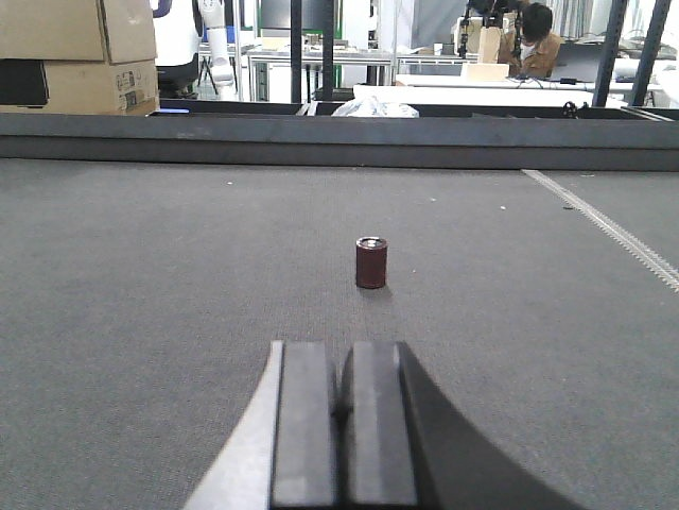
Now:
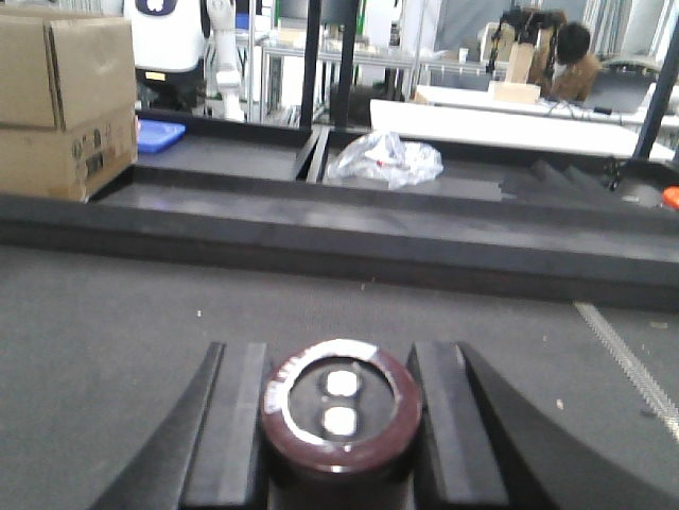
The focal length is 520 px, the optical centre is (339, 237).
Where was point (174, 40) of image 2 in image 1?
[172, 39]
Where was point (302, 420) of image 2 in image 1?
moved
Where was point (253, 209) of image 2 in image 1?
hidden
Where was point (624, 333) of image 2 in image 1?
[558, 179]
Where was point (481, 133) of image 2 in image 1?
[454, 99]
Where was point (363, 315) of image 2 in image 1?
[355, 179]
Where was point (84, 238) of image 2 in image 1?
[131, 148]
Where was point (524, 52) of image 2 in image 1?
[492, 35]
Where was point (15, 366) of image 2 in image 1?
[101, 207]
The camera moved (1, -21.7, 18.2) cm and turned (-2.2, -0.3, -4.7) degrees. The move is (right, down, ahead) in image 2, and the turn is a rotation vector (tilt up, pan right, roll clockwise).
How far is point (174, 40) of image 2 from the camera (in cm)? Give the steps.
Match in image 1: (172, 39)
Lens distortion: small
With the camera's turn undone = (172, 39) rotated by (2.2, 0.3, 4.7) degrees = (190, 3)
Disparity in y = 3 - 40 = -37 px
Pixels from centre = 3 - 237 = -234 px
Depth = (focal length * move down - pixels from centre * move ahead) / disparity = (520 * (-21.7) - (-234) * 18.2) / (-37) = (-11284 - (-4258.8)) / (-37) = -7025.2 / (-37) = 189.9 cm
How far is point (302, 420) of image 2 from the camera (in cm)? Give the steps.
Match in image 1: it moved, so can't triangulate
Depth by eye ~ 8.6 cm
